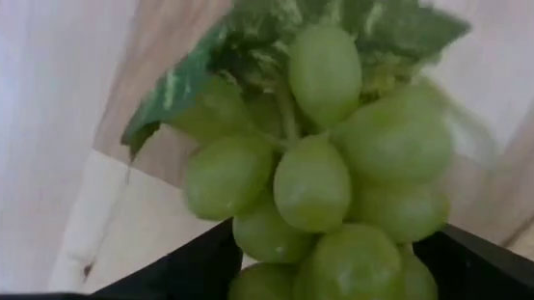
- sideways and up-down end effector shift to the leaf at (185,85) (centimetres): left: 4.0 / up: 4.9
